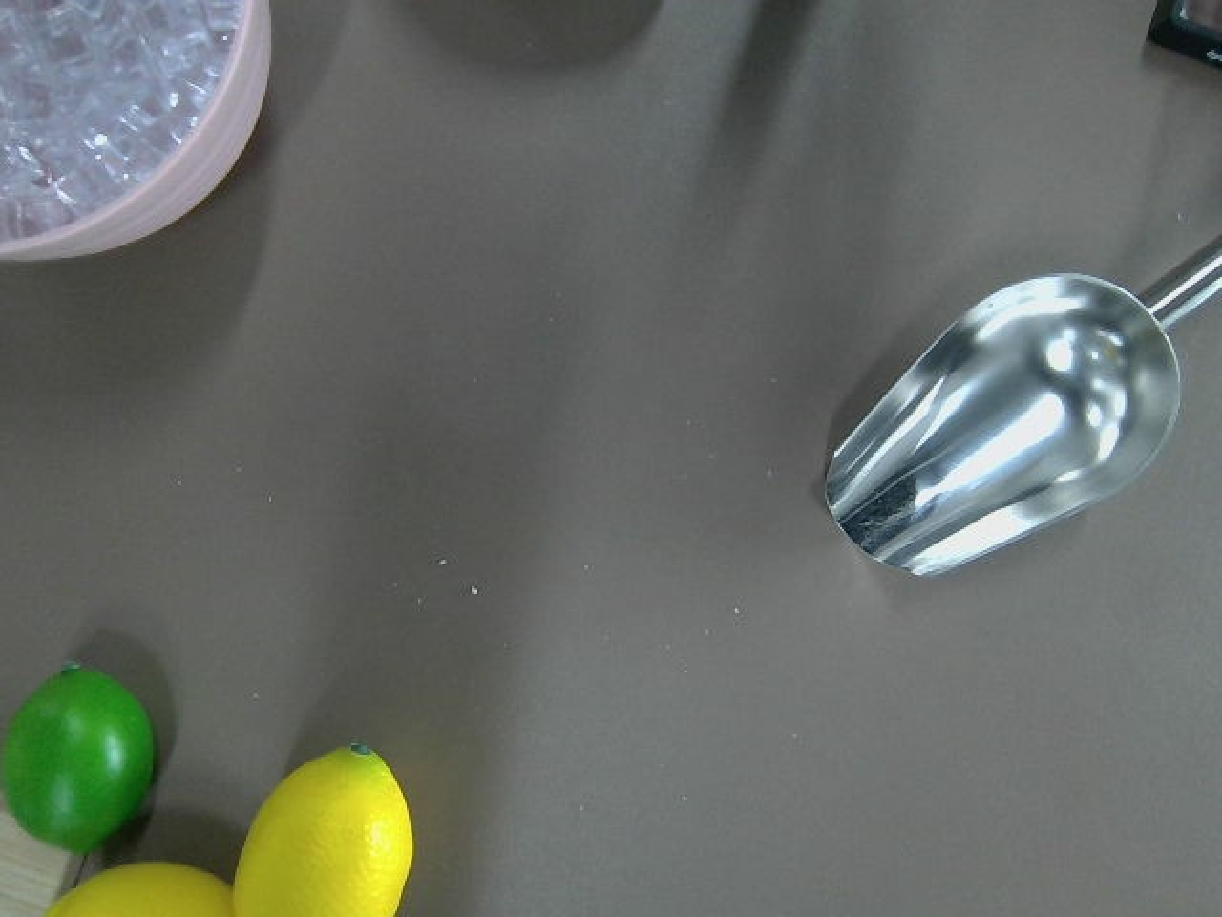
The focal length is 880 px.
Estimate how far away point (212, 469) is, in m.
0.39
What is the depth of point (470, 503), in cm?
39.6
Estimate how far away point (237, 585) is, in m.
0.39
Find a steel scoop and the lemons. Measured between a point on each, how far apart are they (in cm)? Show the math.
Steel scoop: pixel (1012, 447), depth ≈ 37.9 cm
Lemons: pixel (323, 843), depth ≈ 34.3 cm
Gap across the image ≈ 32.3 cm
Depth gap = 37.9 − 34.3 = 3.6 cm
Distance = √(gap across the image² + depth gap²) = √(32.3² + 3.6²) = 32.5 cm
